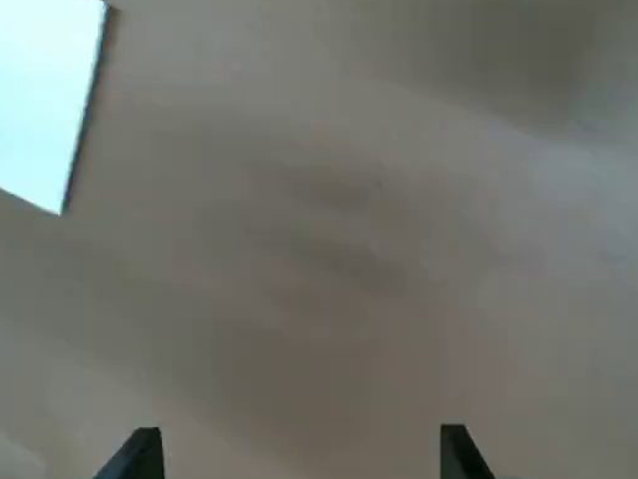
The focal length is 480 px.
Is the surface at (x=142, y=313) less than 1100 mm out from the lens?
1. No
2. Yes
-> 2. Yes
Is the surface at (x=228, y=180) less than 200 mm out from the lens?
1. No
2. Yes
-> 1. No
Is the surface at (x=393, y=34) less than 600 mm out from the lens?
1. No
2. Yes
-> 2. Yes
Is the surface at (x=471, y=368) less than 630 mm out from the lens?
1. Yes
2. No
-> 1. Yes
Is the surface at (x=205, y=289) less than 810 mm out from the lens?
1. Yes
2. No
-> 1. Yes
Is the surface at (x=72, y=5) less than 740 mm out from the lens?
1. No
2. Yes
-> 2. Yes
